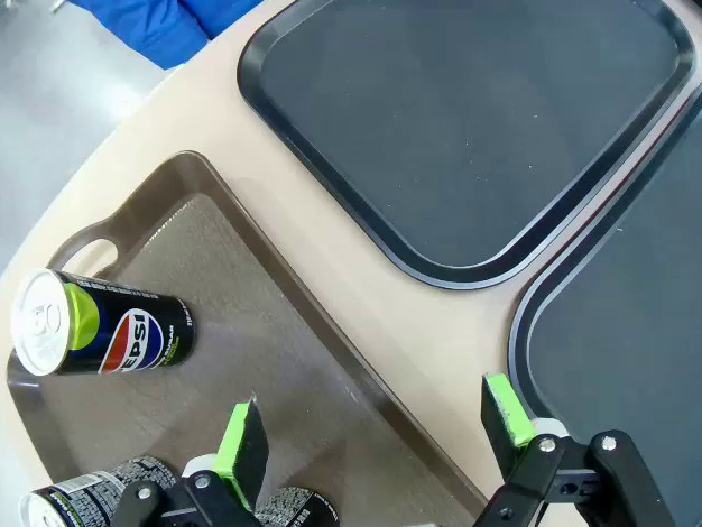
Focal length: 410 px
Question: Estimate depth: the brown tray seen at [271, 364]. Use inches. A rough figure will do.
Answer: approx. 10in

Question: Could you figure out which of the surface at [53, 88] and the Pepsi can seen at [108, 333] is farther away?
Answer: the surface at [53, 88]

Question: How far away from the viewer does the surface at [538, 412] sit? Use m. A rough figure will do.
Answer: approx. 0.22m

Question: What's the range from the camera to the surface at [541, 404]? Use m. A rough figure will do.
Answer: approx. 0.22m

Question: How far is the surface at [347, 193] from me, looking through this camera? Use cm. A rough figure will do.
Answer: approx. 25cm

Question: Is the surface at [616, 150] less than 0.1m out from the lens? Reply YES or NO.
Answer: NO

